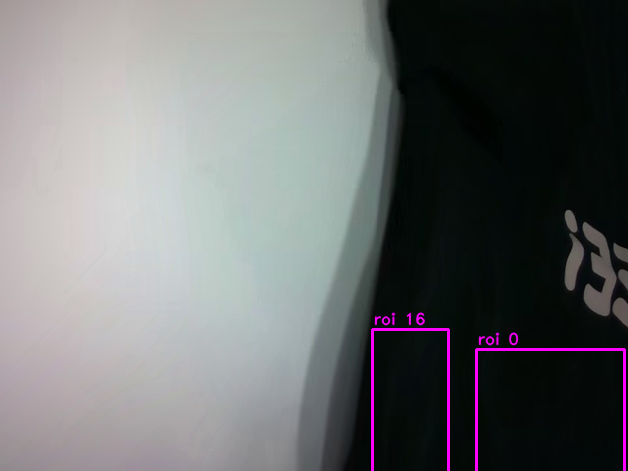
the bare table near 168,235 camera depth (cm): 16.6
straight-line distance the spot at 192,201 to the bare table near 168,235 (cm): 1.4
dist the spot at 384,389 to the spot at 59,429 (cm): 11.1
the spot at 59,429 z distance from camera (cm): 13.8
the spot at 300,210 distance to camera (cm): 20.3
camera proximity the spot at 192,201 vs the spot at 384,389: spot at 192,201
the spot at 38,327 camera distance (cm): 13.9
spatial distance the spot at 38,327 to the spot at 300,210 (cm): 9.3
